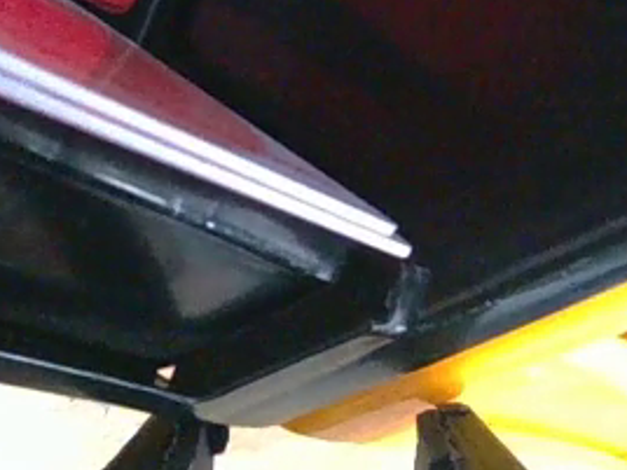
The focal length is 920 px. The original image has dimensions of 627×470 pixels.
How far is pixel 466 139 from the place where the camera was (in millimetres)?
71

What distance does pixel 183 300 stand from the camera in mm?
74

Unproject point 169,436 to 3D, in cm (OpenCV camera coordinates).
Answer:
(-1.3, 1.8, 8.6)

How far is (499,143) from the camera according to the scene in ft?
0.228

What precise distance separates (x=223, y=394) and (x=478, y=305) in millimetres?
26

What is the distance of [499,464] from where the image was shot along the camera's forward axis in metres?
0.079

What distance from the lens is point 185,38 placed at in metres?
0.099

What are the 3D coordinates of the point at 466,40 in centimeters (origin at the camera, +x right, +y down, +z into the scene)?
(1.2, -1.6, 7.3)

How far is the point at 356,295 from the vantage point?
0.241 feet

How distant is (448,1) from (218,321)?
0.033 m

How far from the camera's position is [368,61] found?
7.9 cm

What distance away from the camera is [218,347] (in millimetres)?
82

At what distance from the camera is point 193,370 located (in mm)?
84

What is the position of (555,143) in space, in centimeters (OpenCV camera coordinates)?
(1.8, -0.7, 6.7)

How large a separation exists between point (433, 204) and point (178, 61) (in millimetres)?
40

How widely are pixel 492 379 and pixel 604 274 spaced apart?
0.072ft
